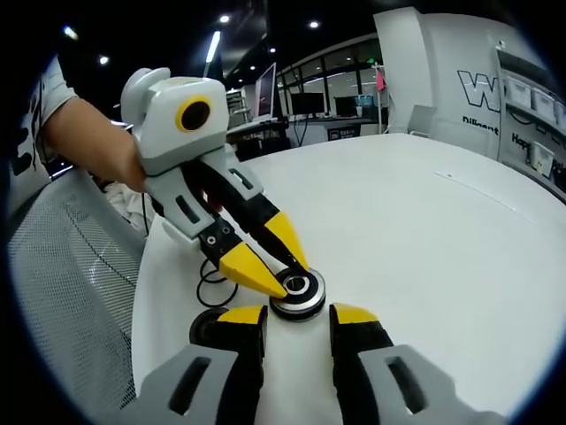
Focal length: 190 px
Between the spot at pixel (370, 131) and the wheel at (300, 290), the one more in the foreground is the wheel at (300, 290).
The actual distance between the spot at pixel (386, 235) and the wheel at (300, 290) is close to 12.2cm.
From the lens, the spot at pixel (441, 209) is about 21.1cm away.
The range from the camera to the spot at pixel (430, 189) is 26.7cm.
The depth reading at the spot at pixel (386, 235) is 18.7cm.
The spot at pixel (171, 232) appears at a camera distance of 10.8cm.
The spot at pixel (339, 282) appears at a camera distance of 14.7cm.
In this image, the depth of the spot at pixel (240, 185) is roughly 14.1cm.
